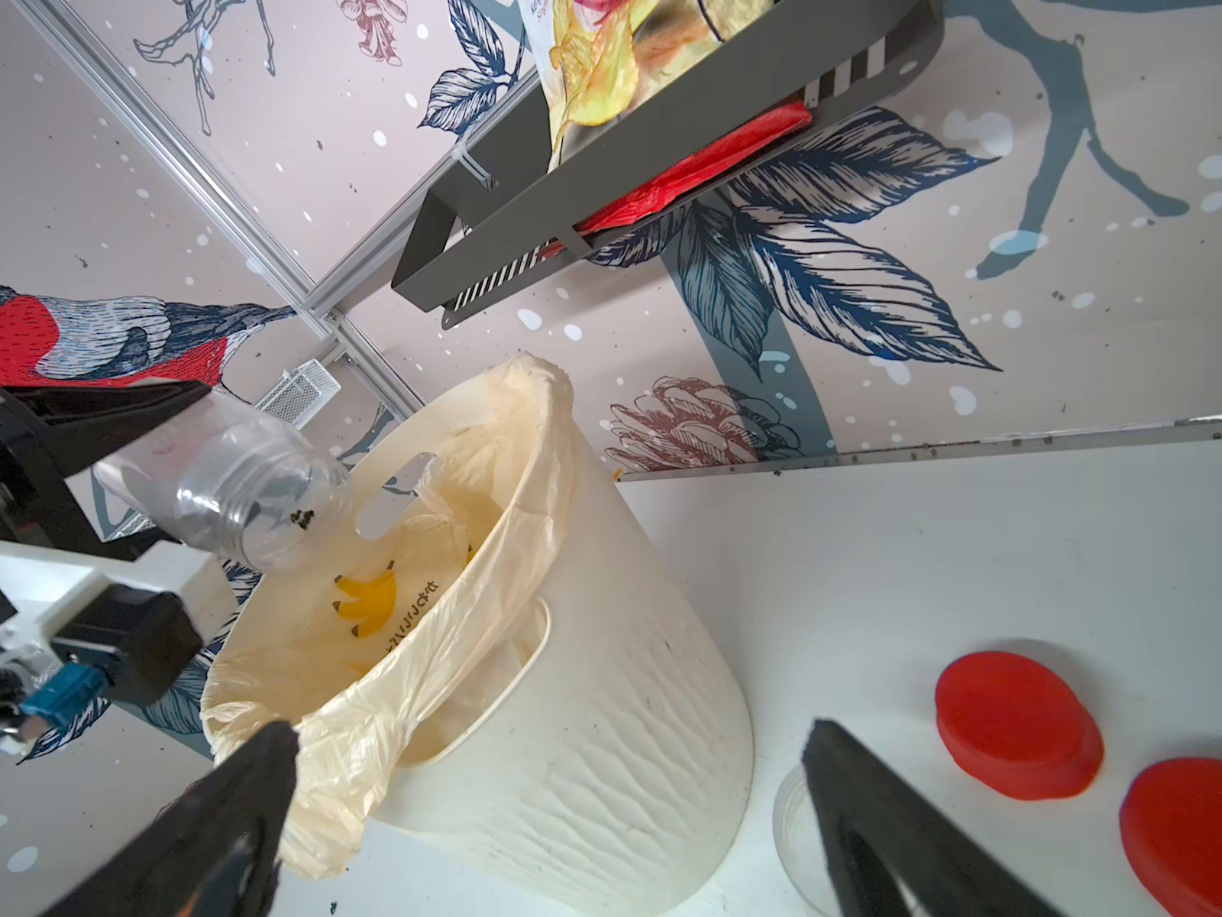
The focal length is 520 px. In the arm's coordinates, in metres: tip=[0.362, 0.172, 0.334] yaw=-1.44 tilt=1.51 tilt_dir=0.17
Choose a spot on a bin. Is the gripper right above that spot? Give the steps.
Bin: at (604, 714)
Going straight down, the gripper lands: below the image
Offset right in the image ~ -0.057 m
Offset up in the image ~ 0.107 m
Image right, in the arm's axes = (cos(yaw), sin(yaw)) = (cos(-1.44), sin(-1.44)) = (0.130, -0.991)
Image up, in the arm's axes = (-sin(yaw), cos(yaw)) = (0.991, 0.130)
Move = offset right * image right + offset up * image up = -0.057 * (0.130, -0.991) + 0.107 * (0.991, 0.130) = (0.099, 0.070) m
Target = tip + move = (0.362, 0.172) + (0.099, 0.070) = (0.461, 0.242) m
Distance to move = sqrt(0.099**2 + 0.070**2) = 0.121 m
Lined up (within 0.02 m)? 0.121 >= 0.02, so no
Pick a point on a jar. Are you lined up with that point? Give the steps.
Jar: at (222, 487)
Going straight down, the gripper lands: below the image
Offset right in the image ~ -0.154 m
Offset up in the image ~ 0.143 m
Image right, in the arm's axes = (cos(yaw), sin(yaw)) = (cos(-1.44), sin(-1.44)) = (0.130, -0.991)
Image up, in the arm's axes = (-sin(yaw), cos(yaw)) = (0.991, 0.130)
Move = offset right * image right + offset up * image up = -0.154 * (0.130, -0.991) + 0.143 * (0.991, 0.130) = (0.122, 0.171) m
Target = tip + move = (0.362, 0.172) + (0.122, 0.171) = (0.484, 0.343) m
Distance to move = sqrt(0.122**2 + 0.171**2) = 0.210 m
Lined up (within 0.02 m)? 0.210 >= 0.02, so no
